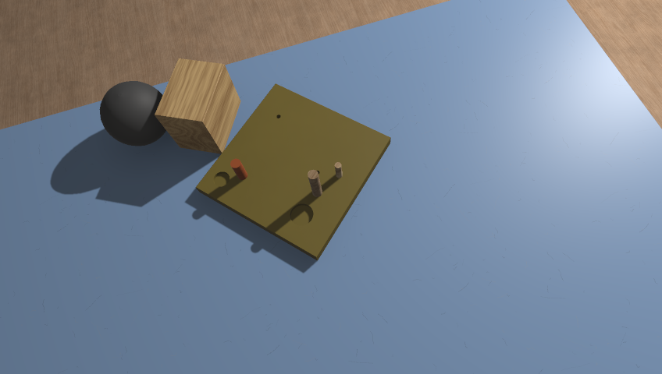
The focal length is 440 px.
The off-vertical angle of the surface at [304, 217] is 90 deg.
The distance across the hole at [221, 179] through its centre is 1.7 cm.
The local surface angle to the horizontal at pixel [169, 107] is 0 deg.
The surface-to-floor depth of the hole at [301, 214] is 0.4 cm.
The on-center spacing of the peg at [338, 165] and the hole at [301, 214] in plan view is 5.4 cm.
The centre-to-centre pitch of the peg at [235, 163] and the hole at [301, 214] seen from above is 7.5 cm.
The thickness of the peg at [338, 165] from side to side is 0.6 cm.
